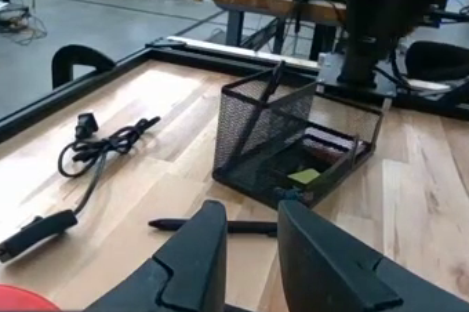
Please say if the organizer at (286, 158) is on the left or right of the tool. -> right
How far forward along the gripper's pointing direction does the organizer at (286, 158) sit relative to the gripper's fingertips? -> 368 millimeters
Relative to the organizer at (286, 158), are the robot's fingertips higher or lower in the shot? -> lower
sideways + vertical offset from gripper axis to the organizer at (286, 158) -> right 65 millimeters, down 126 millimeters
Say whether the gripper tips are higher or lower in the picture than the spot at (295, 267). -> higher
